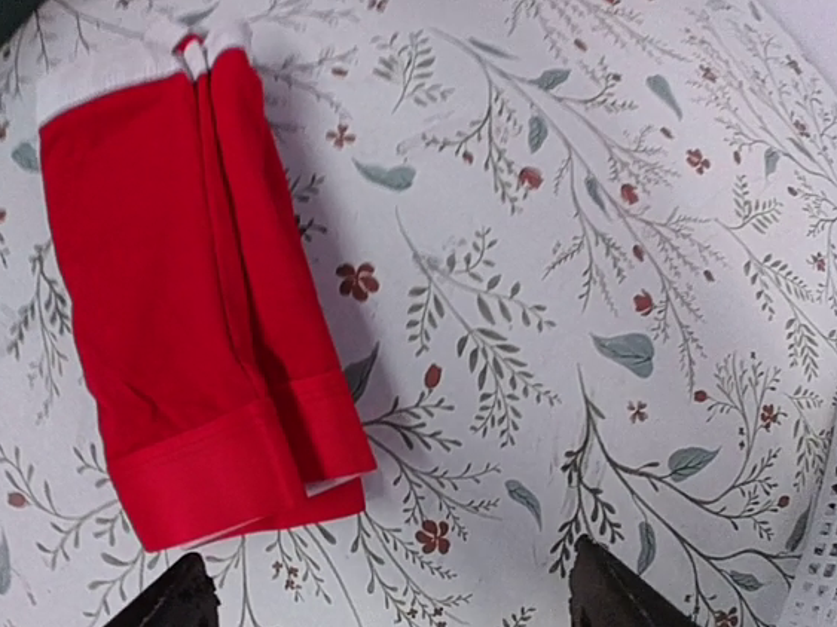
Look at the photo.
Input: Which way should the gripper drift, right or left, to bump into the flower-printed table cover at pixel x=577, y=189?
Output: right
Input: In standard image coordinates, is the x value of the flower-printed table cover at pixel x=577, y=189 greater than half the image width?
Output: yes
